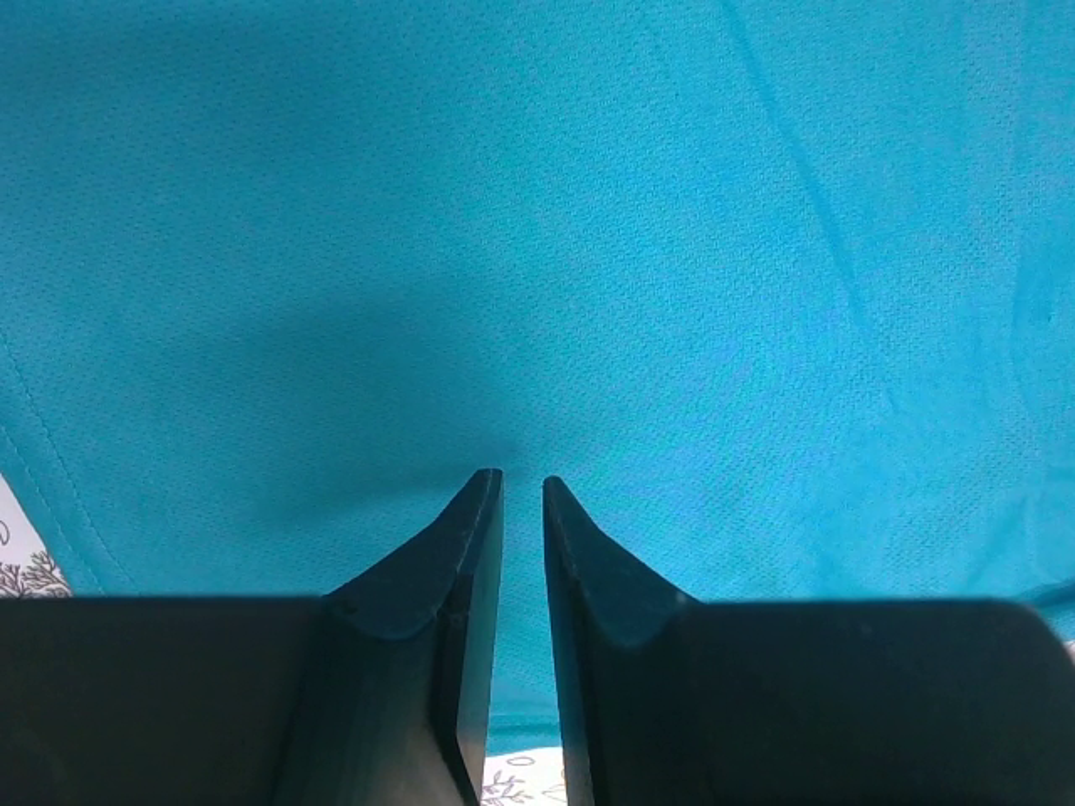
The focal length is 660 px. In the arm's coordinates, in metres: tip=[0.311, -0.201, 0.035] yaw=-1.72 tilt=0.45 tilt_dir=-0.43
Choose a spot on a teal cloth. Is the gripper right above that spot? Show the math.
Teal cloth: at (723, 264)
Spot straight below the gripper: (510, 452)
Gap right in the image: about 0.048 m
Gap up in the image: about 0.047 m
Image right, in the arm's axes = (cos(yaw), sin(yaw)) = (cos(-1.72), sin(-1.72)) = (-0.149, -0.989)
Image up, in the arm's axes = (-sin(yaw), cos(yaw)) = (0.989, -0.149)
Move = gap right * image right + gap up * image up = 0.048 * (-0.149, -0.989) + 0.047 * (0.989, -0.149) = (0.039, -0.054) m
New position = tip + move = (0.311, -0.201) + (0.039, -0.054) = (0.350, -0.255) m
Distance to move = sqrt(0.039^2 + (-0.054)^2) = 0.067 m
Lined up (within 0.02 m)? 0.067 >= 0.02, so no
